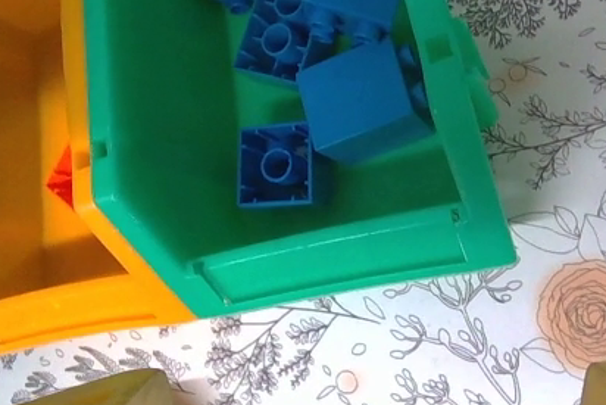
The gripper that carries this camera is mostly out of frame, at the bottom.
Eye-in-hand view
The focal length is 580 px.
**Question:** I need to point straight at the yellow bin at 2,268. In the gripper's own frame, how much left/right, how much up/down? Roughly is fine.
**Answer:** left: 17 cm, down: 8 cm

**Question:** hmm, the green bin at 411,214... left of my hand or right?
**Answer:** right

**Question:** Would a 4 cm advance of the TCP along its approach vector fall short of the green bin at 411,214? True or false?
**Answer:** true

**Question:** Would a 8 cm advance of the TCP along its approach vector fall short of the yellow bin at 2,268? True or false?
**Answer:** true

